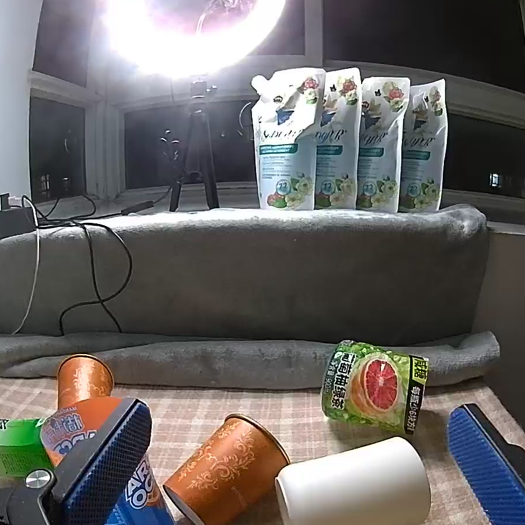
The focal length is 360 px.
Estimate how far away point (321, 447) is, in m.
0.332
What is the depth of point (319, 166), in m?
0.506
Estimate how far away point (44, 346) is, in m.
0.414
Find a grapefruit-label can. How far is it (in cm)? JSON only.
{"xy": [374, 385], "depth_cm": 32.0}
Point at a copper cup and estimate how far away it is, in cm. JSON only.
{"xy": [231, 472], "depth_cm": 23.5}
